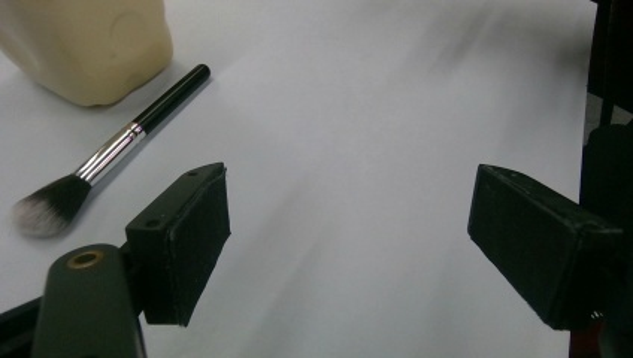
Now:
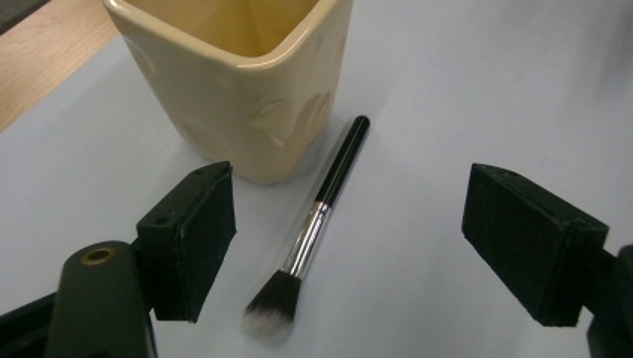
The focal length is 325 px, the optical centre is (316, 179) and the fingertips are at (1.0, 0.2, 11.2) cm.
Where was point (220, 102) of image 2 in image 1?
out of view
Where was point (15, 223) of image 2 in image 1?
out of view
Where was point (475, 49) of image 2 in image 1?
[330, 32]
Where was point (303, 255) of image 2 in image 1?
[100, 163]
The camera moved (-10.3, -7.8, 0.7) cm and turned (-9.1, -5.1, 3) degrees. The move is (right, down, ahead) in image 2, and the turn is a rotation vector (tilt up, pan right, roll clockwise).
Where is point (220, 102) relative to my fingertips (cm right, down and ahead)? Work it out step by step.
In image 1: out of view, so can't triangulate
Depth by eye ≈ 13.6 cm
Right of the camera = (x − centre x) × depth / focal length = (220 − 316) × 13.6 / 325 = -4.0 cm
Down from the camera = (y − centre y) × depth / focal length = (102 − 179) × 13.6 / 325 = -3.2 cm
From the fingertips = (right, down, depth) − fingertips = (-4.0, -3.2, 13.6) − (1.0, 0.2, 11.2) = (-5.0, -3.4, 2.4) cm
Would the fingertips close on that exact spot? no
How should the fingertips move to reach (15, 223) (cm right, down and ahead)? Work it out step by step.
In image 1: out of view, so can't triangulate
Depth by eye ≈ 19.5 cm
Right of the camera ≈ -18.2 cm
Down from the camera ≈ 2.7 cm
From the fingertips = (right, down, depth) − fingertips = (-18.2, 2.7, 19.5) − (1.0, 0.2, 11.2) = (-19.2, 2.5, 8.3) cm
Would the fingertips close on that exact spot? no
